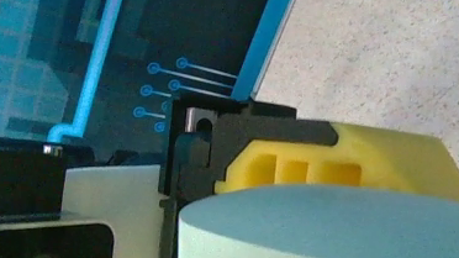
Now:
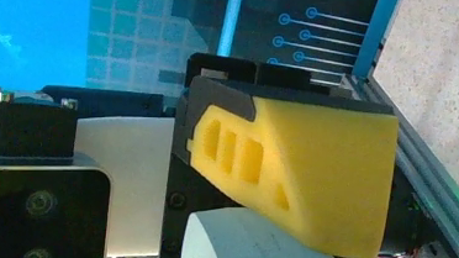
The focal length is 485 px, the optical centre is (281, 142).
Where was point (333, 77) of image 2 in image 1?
hidden
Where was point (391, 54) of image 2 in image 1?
hidden
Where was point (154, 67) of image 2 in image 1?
[3, 114]
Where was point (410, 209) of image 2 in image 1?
out of view
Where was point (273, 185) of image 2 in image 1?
moved
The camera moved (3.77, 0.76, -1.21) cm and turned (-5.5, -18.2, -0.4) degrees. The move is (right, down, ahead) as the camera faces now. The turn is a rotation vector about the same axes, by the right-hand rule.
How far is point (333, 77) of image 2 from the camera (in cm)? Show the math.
Match in image 1: hidden, so can't triangulate
Depth ≈ 80.7 cm
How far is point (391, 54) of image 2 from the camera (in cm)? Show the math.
Match in image 1: hidden, so can't triangulate
Depth ≈ 66.8 cm
